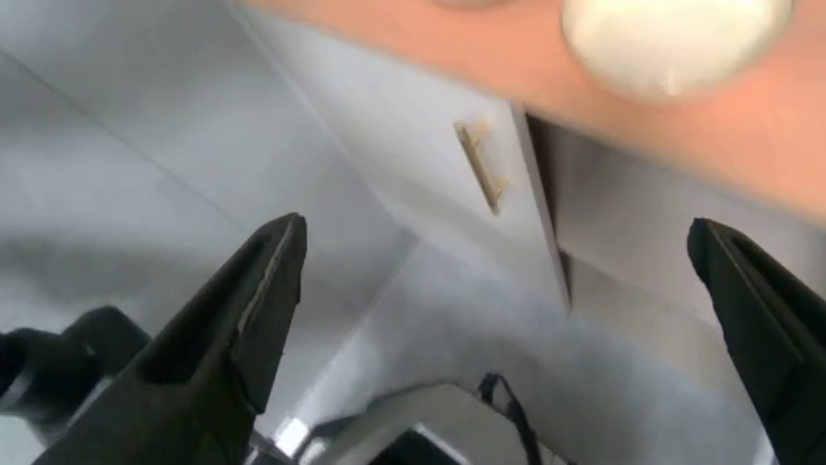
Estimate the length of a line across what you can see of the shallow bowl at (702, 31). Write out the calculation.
True size ≈ 13.6 cm
Edges: (563, 31), (780, 31)
Size in the image = 780 - 563 = 217 px
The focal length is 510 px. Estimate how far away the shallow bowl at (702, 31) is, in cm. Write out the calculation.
Distance from the camera = focal length × true size / size in the image = 510 × 13.6 / 217 = 32.0 cm
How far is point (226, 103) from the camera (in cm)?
68.0
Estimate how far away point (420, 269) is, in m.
1.226
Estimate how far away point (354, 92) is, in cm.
62.2
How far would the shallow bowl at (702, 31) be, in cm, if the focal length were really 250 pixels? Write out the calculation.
Distance from the camera = focal length × true size / size in the image = 250 × 13.6 / 217 = 15.7 cm
